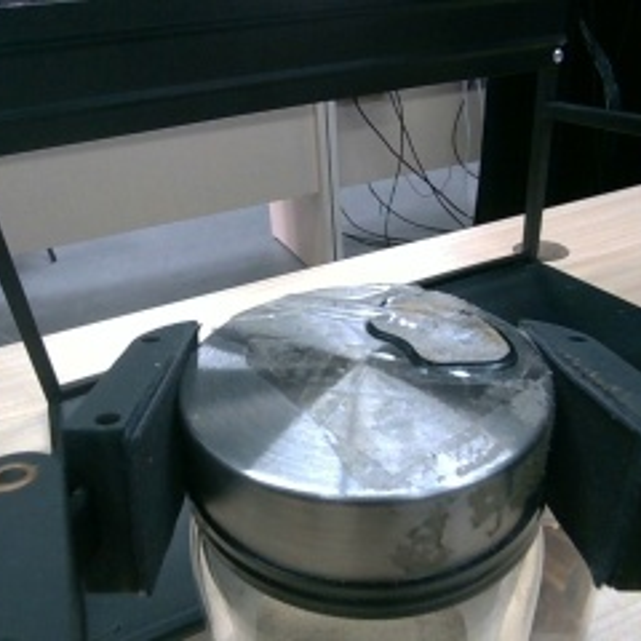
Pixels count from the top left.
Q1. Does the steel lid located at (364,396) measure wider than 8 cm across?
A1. No

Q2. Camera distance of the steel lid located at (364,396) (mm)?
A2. I'd say 70 mm.

